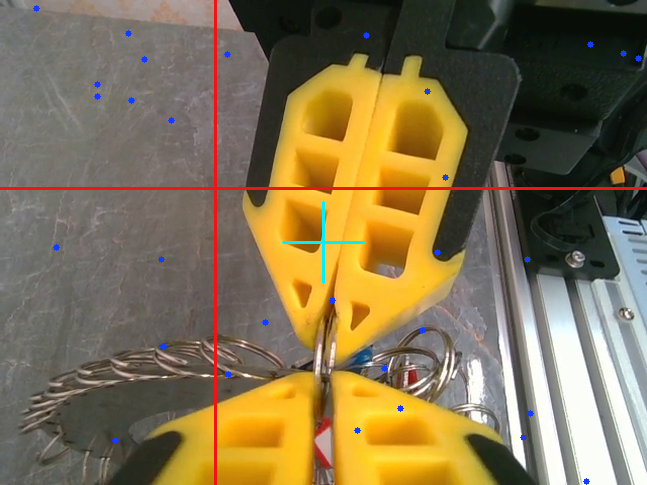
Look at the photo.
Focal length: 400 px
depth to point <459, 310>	29.2 cm.
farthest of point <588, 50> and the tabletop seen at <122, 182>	The tabletop seen at <122, 182>.
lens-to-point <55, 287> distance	29.6 cm.
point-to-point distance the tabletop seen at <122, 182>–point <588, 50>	36.4 cm.
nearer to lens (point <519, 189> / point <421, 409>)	Point <421, 409>.
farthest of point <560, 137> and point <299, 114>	Point <560, 137>.
